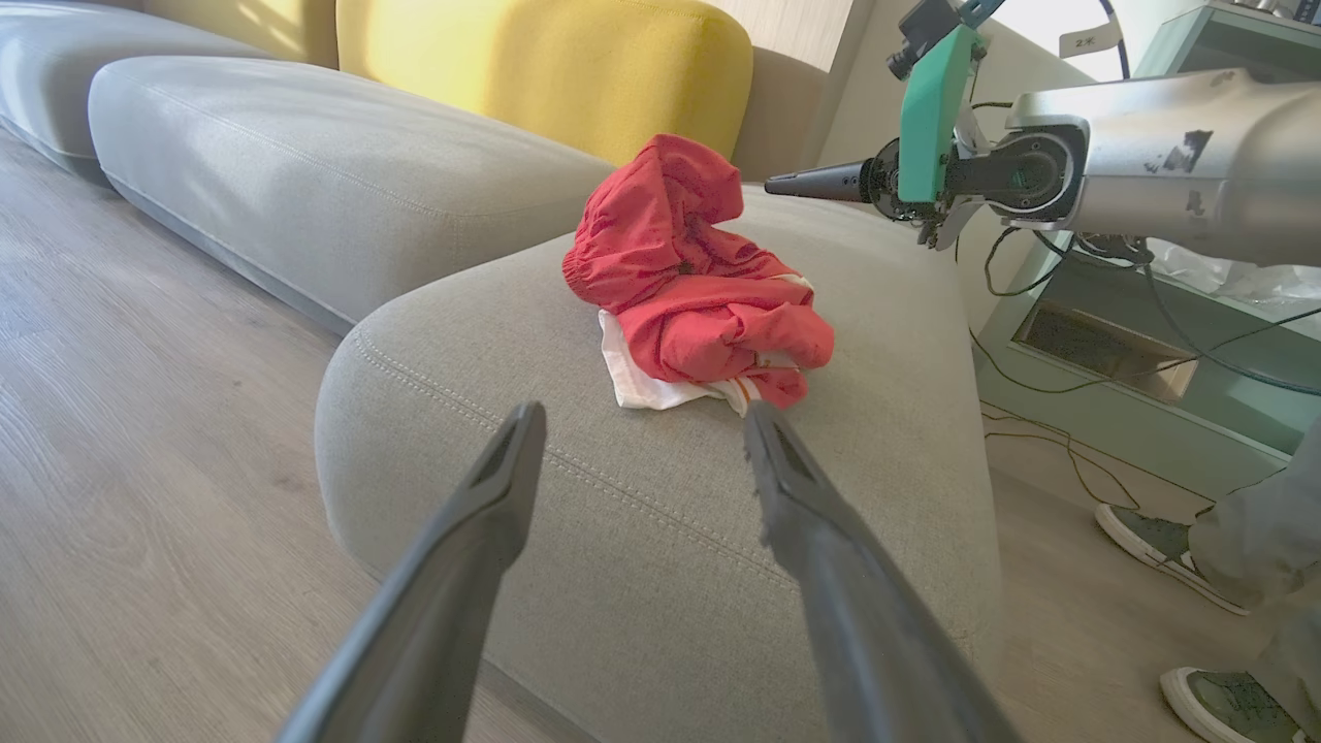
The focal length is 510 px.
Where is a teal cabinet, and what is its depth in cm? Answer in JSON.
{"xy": [1136, 341], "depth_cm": 112.0}
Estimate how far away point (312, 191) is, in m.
0.71
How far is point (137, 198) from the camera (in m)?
0.99
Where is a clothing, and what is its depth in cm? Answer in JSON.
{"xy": [690, 288], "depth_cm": 36.7}
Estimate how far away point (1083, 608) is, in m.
0.76
